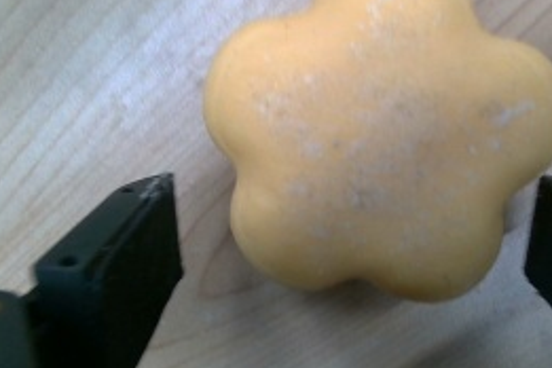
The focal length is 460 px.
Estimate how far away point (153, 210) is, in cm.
8.1
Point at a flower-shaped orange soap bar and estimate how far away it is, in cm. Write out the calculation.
Pixel: (385, 115)
Edge pixels: (256, 22), (495, 255)
Apparent size = √((495 − 256)² + (255 − 22)²) = 334 px
Real size ≈ 5.4 cm
Distance from the camera = focal length × real size / apparent size = 460 × 5.4 / 334 = 7.4 cm
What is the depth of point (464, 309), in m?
0.12
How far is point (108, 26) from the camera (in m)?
0.11
